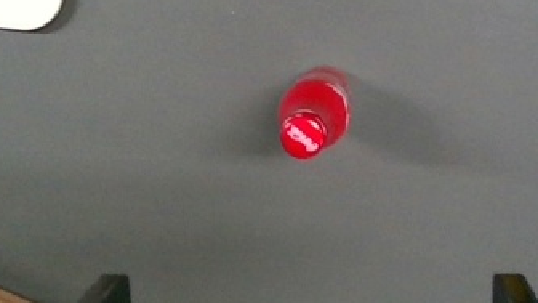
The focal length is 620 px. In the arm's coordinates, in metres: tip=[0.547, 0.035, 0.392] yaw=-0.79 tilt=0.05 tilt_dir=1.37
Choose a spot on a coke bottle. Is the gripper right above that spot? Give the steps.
Coke bottle: at (313, 114)
Where the gripper would land: (343, 110)
Error right in the picture ~ -0.018 m
Error up in the picture ~ 0.006 m
Picture right, in the arm's axes = (cos(yaw), sin(yaw)) = (cos(-0.79), sin(-0.79)) = (0.704, -0.710)
Picture up, in the arm's axes = (-sin(yaw), cos(yaw)) = (0.710, 0.704)
Move = error right * picture right + error up * picture up = -0.018 * (0.704, -0.710) + 0.006 * (0.710, 0.704) = (-0.008, 0.017) m
New position = tip + move = (0.547, 0.035) + (-0.008, 0.017) = (0.539, 0.052) m
Distance to move = sqrt((-0.008)**2 + 0.017**2) = 0.019 m
Lined up (within 0.02 m)? 0.019 < 0.02, so yes
